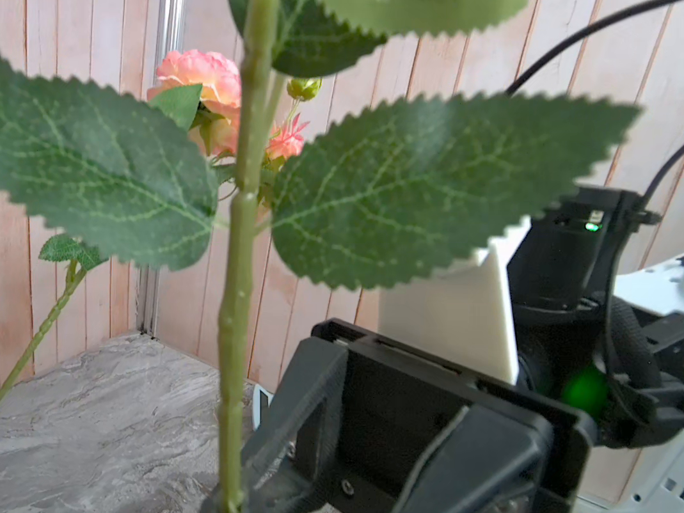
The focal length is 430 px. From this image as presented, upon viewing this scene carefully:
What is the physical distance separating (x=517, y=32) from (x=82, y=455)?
800 millimetres

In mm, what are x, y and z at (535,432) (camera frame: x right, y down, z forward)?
(53, 48, 142)

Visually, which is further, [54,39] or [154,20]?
[154,20]

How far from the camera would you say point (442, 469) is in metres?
0.13

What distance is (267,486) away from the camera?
13.6 centimetres

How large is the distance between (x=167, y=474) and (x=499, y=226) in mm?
578

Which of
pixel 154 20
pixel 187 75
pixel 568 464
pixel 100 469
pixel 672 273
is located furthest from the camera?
pixel 154 20

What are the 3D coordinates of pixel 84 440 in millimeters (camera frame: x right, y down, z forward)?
(-354, 240, 523)

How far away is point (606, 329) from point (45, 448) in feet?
1.98

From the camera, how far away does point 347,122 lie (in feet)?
0.25

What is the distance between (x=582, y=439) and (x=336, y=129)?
12.4cm

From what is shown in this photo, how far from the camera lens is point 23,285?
57.5 centimetres

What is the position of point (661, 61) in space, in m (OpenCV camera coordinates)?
(0.378, -0.226, 0.657)

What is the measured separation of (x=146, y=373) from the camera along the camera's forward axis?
0.70 m

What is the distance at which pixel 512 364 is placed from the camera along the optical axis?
164 mm

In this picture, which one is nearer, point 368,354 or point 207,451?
point 368,354

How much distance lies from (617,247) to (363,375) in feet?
0.45

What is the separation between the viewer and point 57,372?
2.086ft

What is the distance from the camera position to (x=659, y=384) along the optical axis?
0.26 meters

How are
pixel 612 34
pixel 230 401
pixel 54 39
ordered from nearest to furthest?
pixel 230 401, pixel 54 39, pixel 612 34

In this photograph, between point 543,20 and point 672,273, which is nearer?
point 672,273

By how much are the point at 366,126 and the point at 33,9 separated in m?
0.68

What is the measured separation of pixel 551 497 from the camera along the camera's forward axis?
0.14 metres
